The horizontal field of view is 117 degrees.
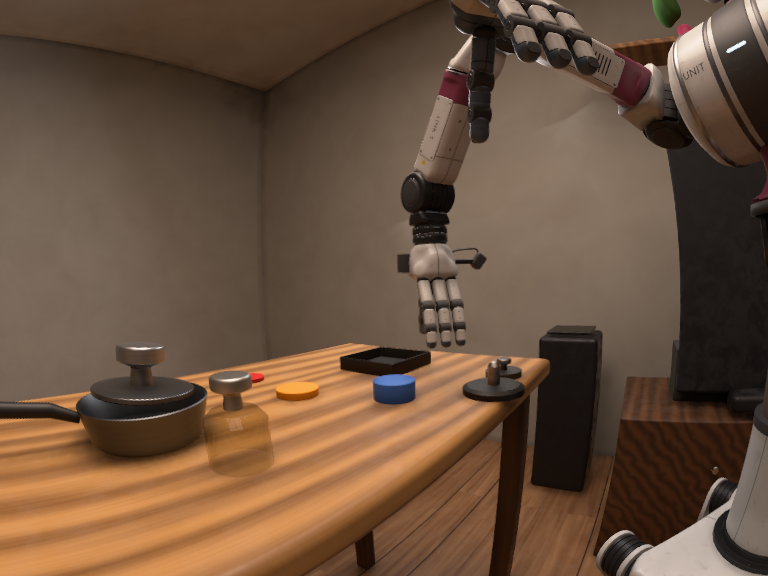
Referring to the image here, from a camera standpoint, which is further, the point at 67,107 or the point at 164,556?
the point at 67,107

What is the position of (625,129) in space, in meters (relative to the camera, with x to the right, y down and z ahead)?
(1.233, -0.809, 1.526)

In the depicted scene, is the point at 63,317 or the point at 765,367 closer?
the point at 765,367

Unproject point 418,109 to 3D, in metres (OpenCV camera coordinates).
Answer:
(0.229, -1.184, 2.297)

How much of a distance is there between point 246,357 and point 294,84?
258.8cm

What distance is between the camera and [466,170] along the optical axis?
211.8 centimetres

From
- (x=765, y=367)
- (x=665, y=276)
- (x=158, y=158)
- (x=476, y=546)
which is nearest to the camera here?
(x=765, y=367)

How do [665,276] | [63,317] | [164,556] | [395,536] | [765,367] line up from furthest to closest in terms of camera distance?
[63,317], [665,276], [395,536], [765,367], [164,556]

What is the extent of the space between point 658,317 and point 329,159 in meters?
2.497

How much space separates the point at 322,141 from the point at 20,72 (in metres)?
2.631

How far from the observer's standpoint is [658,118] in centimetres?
47.6

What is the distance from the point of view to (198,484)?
11.45 inches

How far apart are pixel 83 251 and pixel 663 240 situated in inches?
142.15

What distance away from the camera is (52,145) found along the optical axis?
1.854 metres

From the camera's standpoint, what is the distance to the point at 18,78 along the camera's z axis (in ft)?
4.962

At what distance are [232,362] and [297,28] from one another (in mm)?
2890

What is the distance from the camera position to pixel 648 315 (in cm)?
152.5

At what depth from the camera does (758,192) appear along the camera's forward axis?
0.696 meters

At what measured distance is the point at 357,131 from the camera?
103.70 inches

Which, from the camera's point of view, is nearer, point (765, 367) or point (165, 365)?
point (765, 367)

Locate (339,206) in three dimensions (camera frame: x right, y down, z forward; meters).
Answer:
(-0.335, -0.613, 2.771)

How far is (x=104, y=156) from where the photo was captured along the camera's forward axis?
221.0 cm

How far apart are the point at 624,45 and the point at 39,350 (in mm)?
3816
